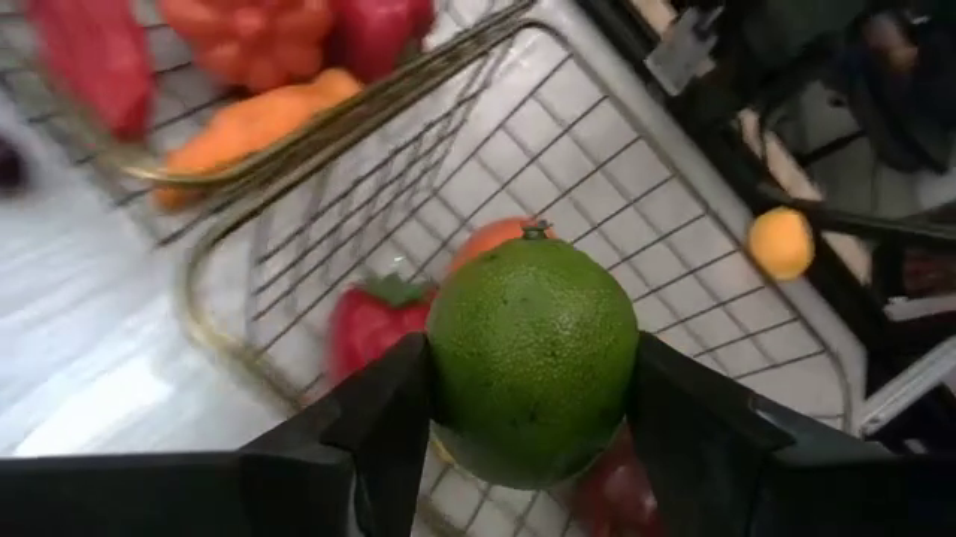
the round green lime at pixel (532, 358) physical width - 3.8 cm
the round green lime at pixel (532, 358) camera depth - 8.5 cm
